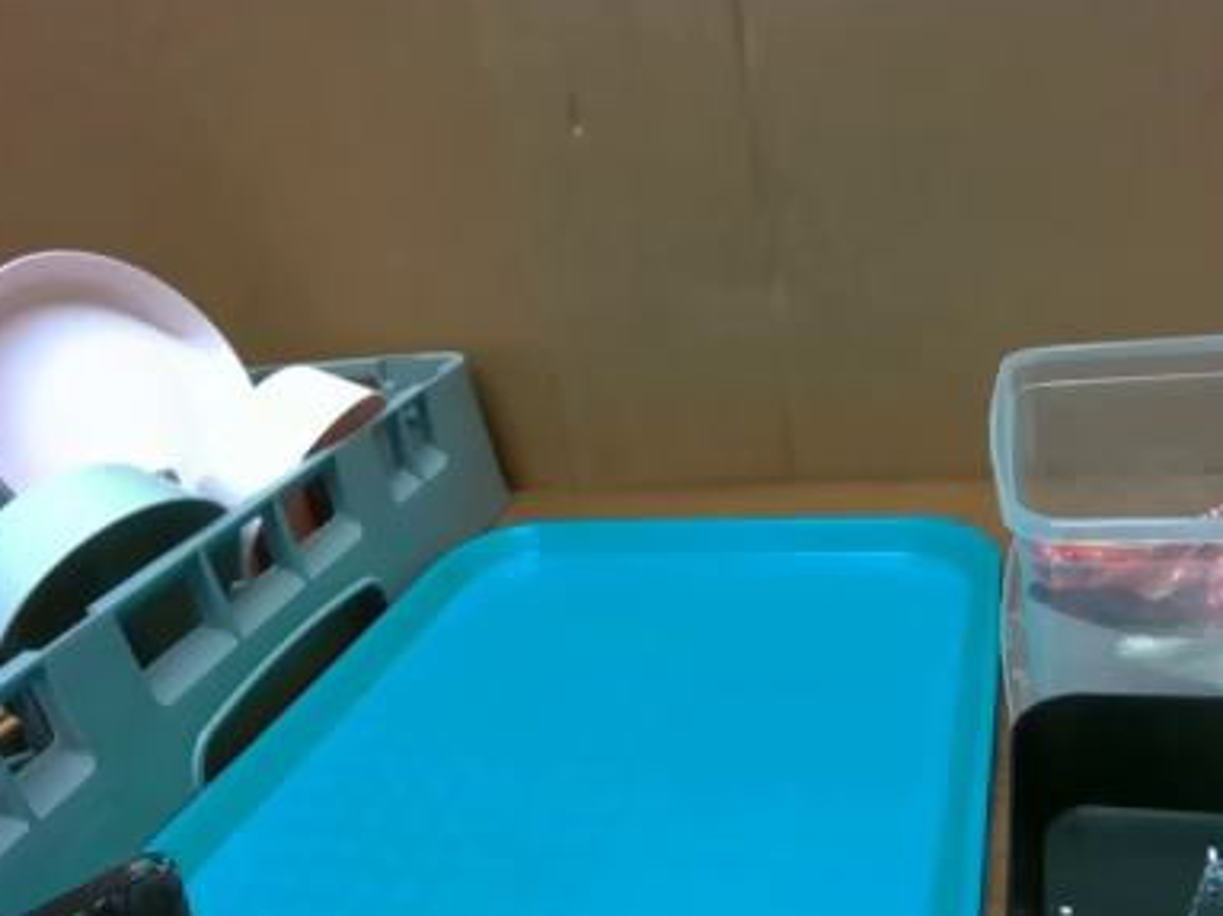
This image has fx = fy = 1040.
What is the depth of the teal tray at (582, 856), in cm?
39.3
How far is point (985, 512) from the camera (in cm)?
57.7
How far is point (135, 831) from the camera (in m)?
0.389
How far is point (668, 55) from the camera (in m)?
0.552
